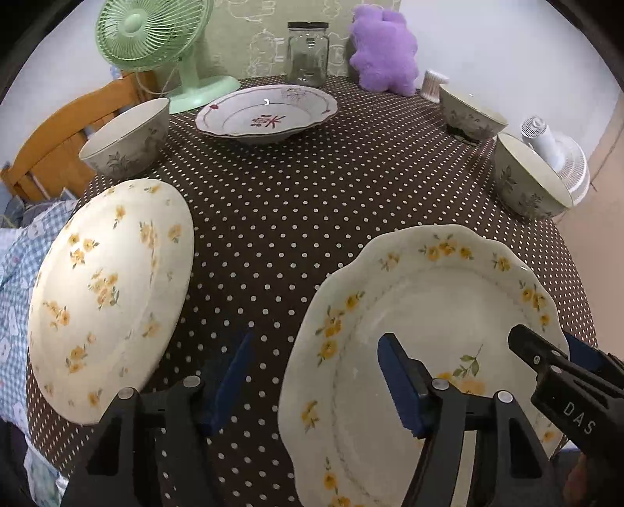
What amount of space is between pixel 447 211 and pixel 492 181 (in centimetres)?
13.5

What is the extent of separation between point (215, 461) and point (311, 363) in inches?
3.54

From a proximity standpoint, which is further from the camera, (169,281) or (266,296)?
(266,296)

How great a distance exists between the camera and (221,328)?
0.14m

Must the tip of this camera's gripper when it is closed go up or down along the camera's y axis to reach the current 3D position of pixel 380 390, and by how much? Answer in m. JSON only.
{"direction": "down", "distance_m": 0.030}

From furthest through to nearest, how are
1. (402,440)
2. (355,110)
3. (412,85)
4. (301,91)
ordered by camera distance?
(412,85) → (355,110) → (301,91) → (402,440)

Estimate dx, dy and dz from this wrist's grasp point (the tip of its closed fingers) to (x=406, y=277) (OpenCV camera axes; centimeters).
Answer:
(5.7, -3.1, 0.9)

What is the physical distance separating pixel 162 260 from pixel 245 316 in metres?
0.06

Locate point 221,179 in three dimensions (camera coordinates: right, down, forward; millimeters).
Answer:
(-89, -89, 207)

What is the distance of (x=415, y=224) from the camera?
0.620 feet

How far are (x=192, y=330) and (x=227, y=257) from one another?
57 mm

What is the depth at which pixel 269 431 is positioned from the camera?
0.11 meters

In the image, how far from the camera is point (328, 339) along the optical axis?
0.373ft

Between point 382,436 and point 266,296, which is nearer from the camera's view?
point 382,436

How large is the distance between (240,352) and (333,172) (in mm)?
184

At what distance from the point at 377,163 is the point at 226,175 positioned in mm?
154

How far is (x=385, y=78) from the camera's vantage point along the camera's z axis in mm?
325

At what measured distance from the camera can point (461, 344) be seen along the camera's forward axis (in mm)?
131

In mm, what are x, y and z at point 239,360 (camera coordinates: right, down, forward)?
(-30, 36, 89)

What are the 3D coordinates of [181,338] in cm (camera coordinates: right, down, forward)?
(-8.6, 4.4, 13.5)

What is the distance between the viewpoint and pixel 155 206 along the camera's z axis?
0.15m

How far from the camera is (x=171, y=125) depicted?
0.914 ft

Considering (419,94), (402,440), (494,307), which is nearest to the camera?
(402,440)

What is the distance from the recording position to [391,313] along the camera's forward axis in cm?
13.4

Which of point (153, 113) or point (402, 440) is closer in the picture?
point (402, 440)

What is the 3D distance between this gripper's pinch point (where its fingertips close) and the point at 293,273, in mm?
47

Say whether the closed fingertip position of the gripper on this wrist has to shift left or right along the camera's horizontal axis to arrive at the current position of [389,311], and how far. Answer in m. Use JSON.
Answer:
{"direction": "right", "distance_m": 0.044}
